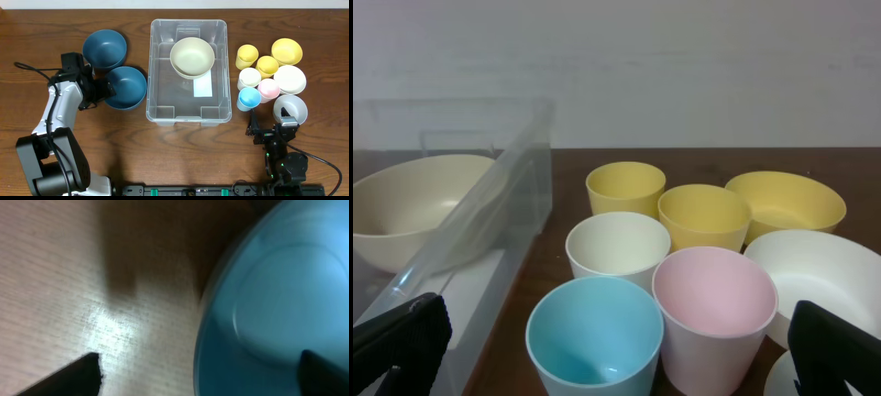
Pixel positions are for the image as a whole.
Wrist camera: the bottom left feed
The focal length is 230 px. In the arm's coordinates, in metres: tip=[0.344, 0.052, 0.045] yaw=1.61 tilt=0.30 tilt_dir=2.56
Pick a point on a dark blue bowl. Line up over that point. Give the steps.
Dark blue bowl: at (318, 297)
Going straight down, the gripper lands at: (178, 316)
Offset right in the image ≈ 0.100 m
Offset up in the image ≈ 0.010 m
Image right, in the arm's axes = (cos(yaw), sin(yaw)) = (cos(1.61), sin(1.61)) = (-0.039, 0.999)
Image up, in the arm's axes = (-sin(yaw), cos(yaw)) = (-0.999, -0.039)
Move = offset right × image right + offset up × image up = 0.100 × (-0.039, 0.999) + 0.010 × (-0.999, -0.039) = (-0.014, 0.100) m
Target = tip + move = (0.344, 0.052) + (-0.014, 0.100) = (0.330, 0.152) m
Distance to move = √((-0.014)² + 0.100²) = 0.101 m
Lined up before the move (within 0.02 m)? 0.101 ≥ 0.02, so no
